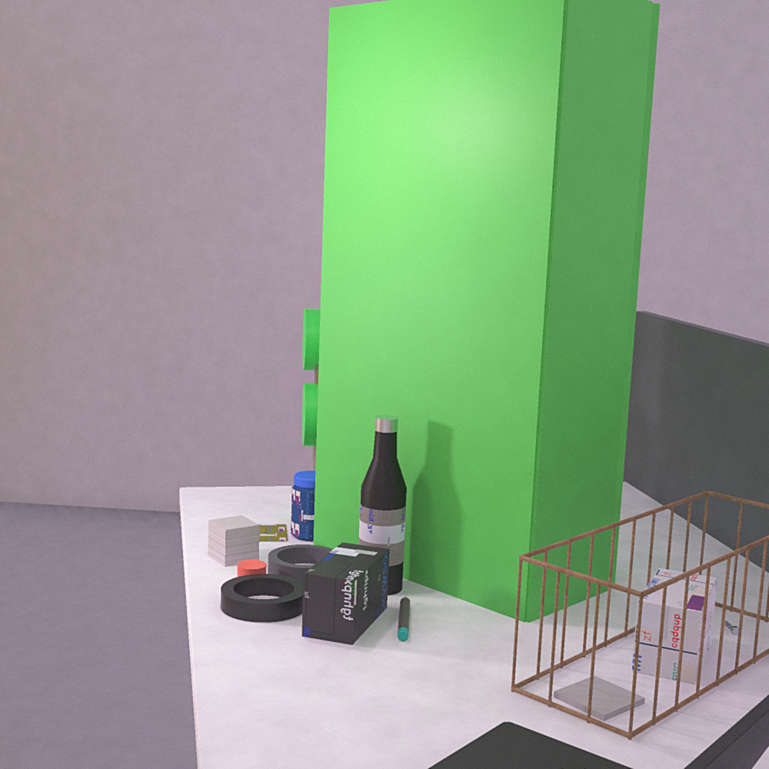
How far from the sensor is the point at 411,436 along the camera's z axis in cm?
149.1

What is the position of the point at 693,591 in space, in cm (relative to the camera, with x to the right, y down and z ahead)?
(35.1, 23.6, 127.4)

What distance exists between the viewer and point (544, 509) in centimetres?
137.3

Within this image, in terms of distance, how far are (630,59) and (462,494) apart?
1.893 feet

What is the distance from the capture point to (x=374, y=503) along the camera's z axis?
144.0 centimetres

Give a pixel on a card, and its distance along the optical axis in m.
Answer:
(273, 532), 1.705 m

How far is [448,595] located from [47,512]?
378.0cm

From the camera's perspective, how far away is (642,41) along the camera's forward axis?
4.519ft

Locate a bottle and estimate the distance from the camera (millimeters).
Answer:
(385,501), 1437 millimeters

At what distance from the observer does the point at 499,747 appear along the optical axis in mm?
1044

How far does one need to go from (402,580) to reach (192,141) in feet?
11.71

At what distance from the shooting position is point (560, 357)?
135.1cm

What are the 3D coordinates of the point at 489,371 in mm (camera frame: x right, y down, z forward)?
(130, -17, 1388)

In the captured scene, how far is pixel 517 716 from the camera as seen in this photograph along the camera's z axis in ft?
3.72

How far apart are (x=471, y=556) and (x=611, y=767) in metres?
0.45

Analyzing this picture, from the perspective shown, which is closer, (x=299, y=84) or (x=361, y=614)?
(x=361, y=614)

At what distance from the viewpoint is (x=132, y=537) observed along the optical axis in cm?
460.8

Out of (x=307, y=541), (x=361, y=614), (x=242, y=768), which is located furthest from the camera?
(x=307, y=541)

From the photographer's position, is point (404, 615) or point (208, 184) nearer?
point (404, 615)
